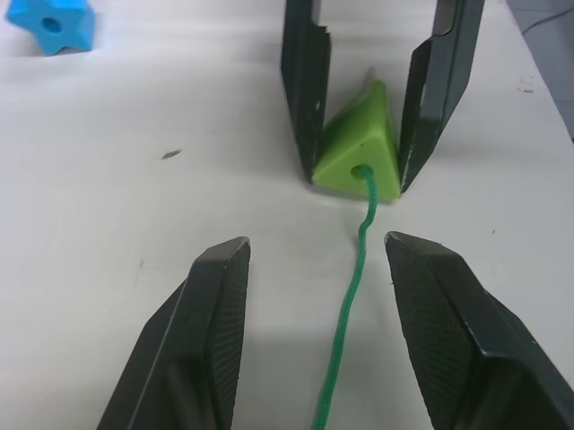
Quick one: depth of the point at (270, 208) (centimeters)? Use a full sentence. In this image, the depth of the point at (270, 208) is roughly 12.7 cm.
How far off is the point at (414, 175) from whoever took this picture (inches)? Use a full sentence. Looking through the camera, the point at (414, 175) is about 4.7 in away.
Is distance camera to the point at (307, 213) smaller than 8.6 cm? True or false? false
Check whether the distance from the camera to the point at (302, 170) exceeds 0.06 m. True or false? true
